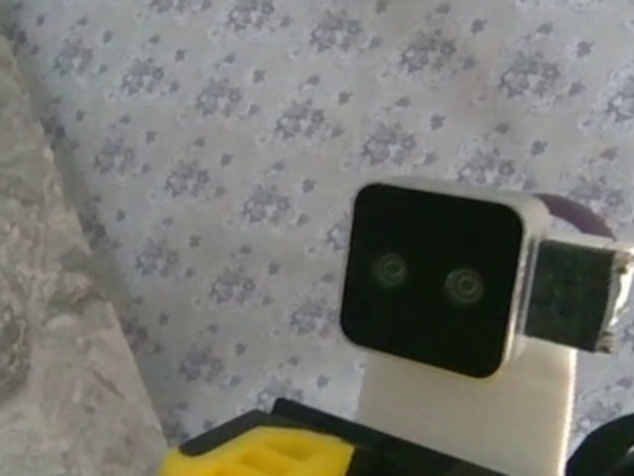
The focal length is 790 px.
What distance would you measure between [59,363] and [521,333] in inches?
20.79

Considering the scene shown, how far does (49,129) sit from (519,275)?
2.441ft

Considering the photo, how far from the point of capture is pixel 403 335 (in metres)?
0.183

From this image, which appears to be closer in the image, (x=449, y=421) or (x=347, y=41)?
(x=449, y=421)

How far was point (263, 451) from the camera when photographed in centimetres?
16.0

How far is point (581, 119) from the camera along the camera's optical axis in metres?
0.679

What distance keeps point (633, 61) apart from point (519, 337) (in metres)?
0.557

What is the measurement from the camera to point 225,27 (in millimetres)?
762

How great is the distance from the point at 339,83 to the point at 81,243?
287 millimetres

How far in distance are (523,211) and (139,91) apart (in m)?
0.676

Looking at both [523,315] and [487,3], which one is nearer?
[523,315]

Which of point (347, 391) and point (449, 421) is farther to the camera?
point (347, 391)

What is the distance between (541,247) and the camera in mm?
176

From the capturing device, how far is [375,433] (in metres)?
0.186

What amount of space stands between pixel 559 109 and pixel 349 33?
19.5 cm

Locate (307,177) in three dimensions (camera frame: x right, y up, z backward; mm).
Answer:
(-11, 58, -747)

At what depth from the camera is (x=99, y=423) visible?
2.123 ft

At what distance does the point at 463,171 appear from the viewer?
0.707 m

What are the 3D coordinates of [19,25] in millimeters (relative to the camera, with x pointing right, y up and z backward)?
(-328, 235, -828)

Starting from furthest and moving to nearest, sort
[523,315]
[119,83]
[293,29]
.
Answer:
[119,83]
[293,29]
[523,315]

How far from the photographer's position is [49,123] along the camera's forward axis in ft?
2.705

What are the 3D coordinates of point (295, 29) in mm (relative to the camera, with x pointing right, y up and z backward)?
(-22, 197, -743)

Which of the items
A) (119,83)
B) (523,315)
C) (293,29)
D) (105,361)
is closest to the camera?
(523,315)
